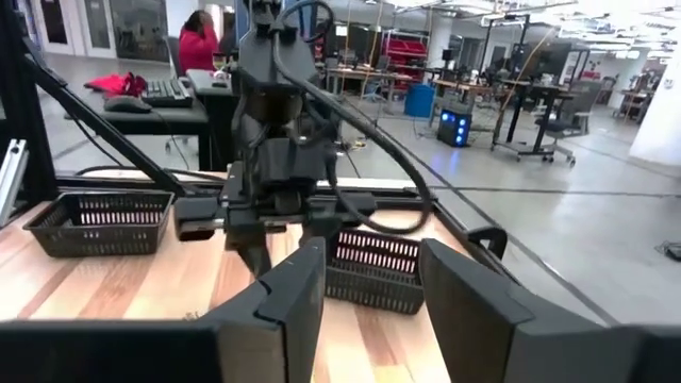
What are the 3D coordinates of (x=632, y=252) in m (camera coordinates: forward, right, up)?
(2.656, 2.247, -0.452)

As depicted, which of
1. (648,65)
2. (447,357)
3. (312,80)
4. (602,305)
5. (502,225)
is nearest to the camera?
(447,357)

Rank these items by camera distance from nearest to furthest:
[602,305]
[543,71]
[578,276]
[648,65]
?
[602,305]
[578,276]
[543,71]
[648,65]

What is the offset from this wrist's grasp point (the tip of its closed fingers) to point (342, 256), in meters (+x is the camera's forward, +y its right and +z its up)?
(0.400, -0.010, -0.074)

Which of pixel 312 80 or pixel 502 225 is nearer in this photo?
pixel 312 80

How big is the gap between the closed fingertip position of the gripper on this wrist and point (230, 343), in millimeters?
74

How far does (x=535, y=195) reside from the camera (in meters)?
3.591

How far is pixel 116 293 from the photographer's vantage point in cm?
41.1

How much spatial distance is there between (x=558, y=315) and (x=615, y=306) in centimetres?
257.6

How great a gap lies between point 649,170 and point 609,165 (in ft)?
1.932

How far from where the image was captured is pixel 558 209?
3.285 m

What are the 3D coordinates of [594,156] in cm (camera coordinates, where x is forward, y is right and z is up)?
(519.0, 381.1, 56.0)

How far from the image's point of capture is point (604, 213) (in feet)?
10.911

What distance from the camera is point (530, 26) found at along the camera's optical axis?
16.160 ft

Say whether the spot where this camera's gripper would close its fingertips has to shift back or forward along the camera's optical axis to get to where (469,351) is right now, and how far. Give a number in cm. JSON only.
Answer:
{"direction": "back", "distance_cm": 3.6}

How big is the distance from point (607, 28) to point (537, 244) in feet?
13.357

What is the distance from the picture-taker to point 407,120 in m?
6.081

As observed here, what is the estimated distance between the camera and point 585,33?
15.832 ft

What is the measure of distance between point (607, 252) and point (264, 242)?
3.137 meters

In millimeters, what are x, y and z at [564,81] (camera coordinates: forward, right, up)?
(4767, 3087, 1560)

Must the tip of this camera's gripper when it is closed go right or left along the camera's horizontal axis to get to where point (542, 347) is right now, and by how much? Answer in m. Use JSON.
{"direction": "right", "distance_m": 0.019}

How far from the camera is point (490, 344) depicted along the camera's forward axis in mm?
65

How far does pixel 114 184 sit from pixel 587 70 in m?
6.221

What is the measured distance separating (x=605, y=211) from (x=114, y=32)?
6518mm

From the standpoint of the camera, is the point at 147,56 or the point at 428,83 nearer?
the point at 147,56

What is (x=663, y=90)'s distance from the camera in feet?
15.477

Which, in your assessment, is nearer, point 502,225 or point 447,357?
point 447,357
